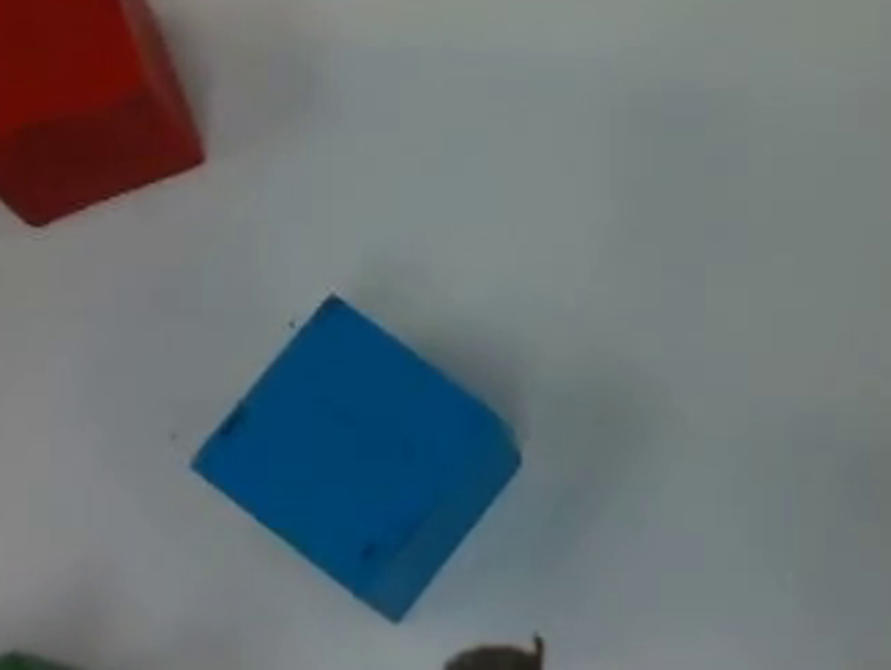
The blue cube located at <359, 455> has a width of 2.5 inches.
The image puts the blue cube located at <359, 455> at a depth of 14.5 inches.
